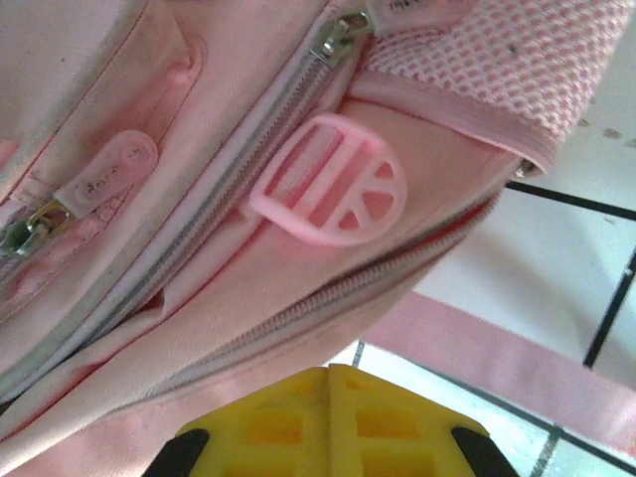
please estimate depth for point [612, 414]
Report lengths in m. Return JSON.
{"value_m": 0.165}
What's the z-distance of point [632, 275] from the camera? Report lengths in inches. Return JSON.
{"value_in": 6.2}
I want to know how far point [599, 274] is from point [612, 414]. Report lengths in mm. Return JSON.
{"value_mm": 60}
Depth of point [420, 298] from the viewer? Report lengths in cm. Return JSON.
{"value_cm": 20.5}
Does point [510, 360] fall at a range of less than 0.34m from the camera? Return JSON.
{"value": true}
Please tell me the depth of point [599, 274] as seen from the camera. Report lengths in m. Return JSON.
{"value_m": 0.164}
